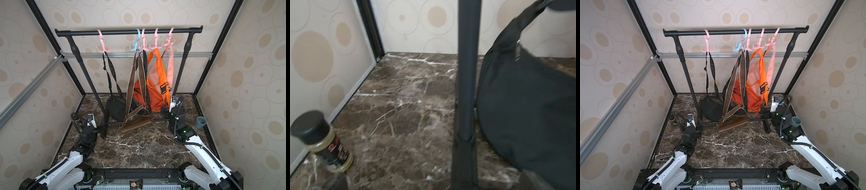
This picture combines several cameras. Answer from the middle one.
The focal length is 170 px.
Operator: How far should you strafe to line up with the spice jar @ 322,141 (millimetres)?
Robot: left by 153
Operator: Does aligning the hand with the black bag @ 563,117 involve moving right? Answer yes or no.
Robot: yes
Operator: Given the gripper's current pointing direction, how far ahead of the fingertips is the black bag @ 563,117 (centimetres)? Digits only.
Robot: 15.3
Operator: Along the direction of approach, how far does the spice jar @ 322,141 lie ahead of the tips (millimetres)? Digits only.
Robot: 117
